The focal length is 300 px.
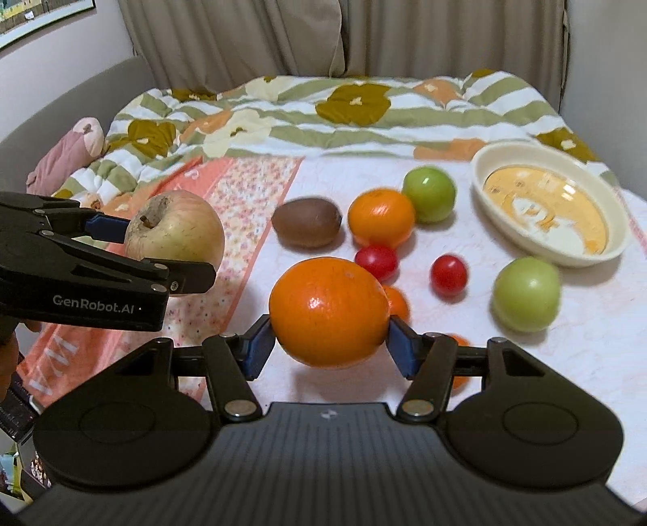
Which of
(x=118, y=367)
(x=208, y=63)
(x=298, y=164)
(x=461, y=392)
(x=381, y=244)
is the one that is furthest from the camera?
(x=208, y=63)

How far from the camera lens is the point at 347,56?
1096 mm

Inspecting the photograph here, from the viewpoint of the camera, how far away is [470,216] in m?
0.28

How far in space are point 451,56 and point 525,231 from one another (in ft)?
4.10

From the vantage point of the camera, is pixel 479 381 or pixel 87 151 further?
pixel 87 151

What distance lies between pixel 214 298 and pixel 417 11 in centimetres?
133.5

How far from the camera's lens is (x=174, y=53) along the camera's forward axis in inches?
47.13

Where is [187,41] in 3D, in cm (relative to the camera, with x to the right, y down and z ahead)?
(-71.3, -105.8, 115.2)

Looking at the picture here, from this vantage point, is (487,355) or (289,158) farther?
(289,158)

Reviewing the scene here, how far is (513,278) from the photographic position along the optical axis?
0.582ft

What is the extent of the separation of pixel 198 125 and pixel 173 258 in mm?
1052

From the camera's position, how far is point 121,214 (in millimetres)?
683

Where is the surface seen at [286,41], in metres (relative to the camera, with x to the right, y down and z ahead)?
(-0.173, -0.893, 1.075)

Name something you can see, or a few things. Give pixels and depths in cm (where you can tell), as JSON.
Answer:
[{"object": "green apple", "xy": [429, 194], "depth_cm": 25.2}, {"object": "large orange", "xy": [328, 312], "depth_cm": 11.5}, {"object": "white sheet", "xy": [580, 357]}, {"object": "smaller orange", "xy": [381, 221], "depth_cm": 23.9}, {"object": "striped flowered quilt", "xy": [364, 117], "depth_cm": 84.9}, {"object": "cream oval dish", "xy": [485, 178], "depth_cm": 30.0}]

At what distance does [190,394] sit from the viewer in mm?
188

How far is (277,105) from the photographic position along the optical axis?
99.5cm

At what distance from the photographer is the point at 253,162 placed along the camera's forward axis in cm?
40.6

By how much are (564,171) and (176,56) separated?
1.71 m
